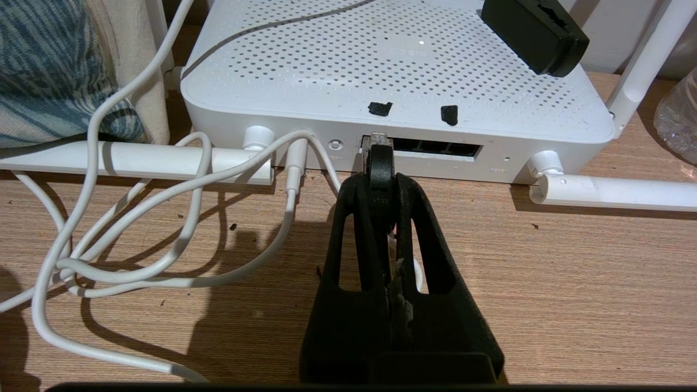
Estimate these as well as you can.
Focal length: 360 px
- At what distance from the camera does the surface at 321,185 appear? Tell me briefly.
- The camera is separated from the surface at 321,185 by 17.0 cm.
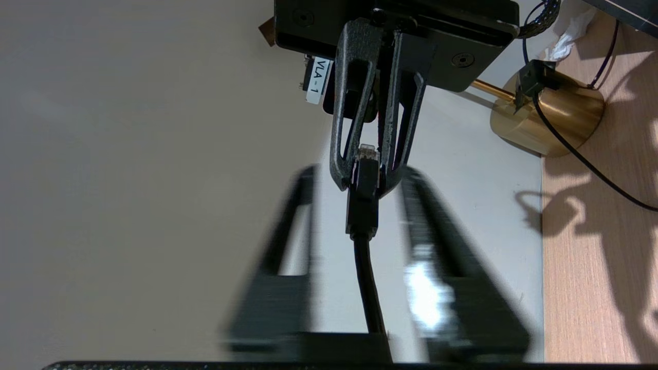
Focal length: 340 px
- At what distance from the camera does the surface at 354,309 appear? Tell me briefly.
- The camera is separated from the surface at 354,309 by 38.3 cm.
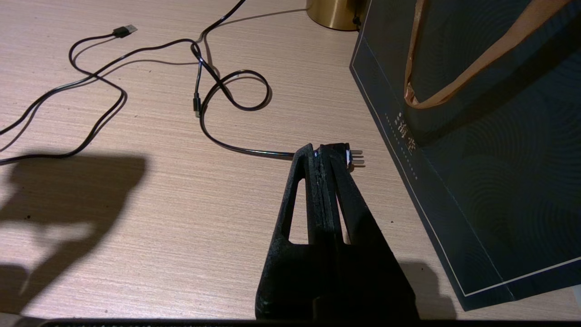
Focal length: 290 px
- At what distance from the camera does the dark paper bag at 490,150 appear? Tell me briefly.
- The camera is separated from the dark paper bag at 490,150 by 19.9 cm.
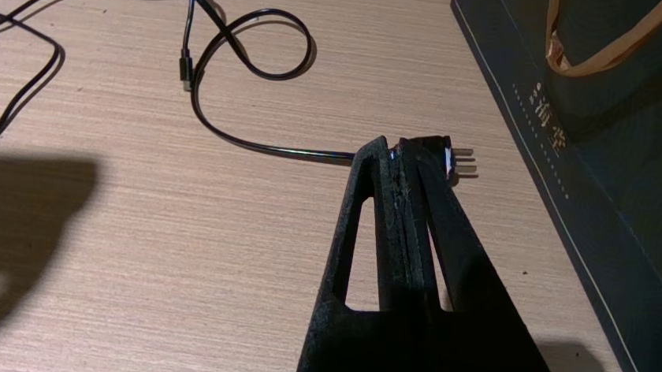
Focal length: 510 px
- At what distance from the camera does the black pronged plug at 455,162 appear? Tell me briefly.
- The camera is separated from the black pronged plug at 455,162 by 32.1 cm.
